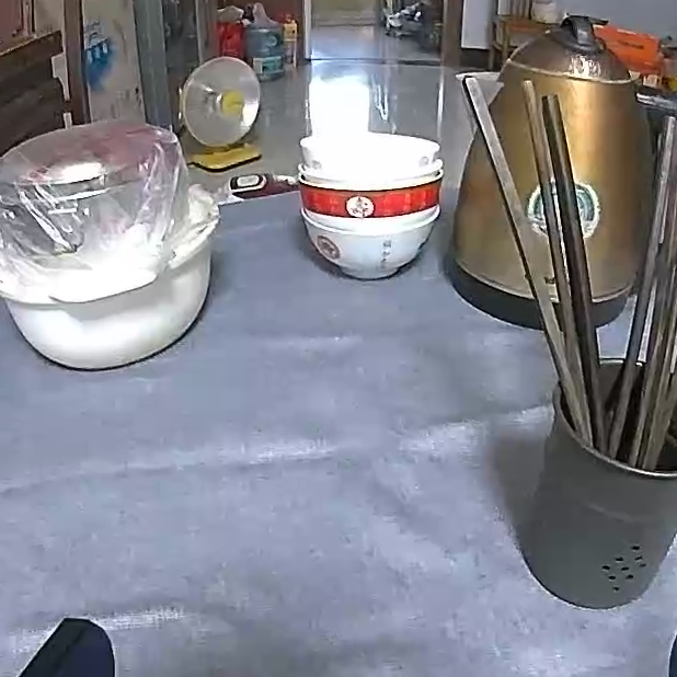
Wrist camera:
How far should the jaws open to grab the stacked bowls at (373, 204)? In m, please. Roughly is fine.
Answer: Roughly 0.11 m.
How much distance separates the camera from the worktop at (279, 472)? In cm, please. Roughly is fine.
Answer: Roughly 39 cm.
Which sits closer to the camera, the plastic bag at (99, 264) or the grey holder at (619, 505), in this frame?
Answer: The grey holder.
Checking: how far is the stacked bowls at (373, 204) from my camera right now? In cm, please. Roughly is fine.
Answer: Roughly 49 cm.
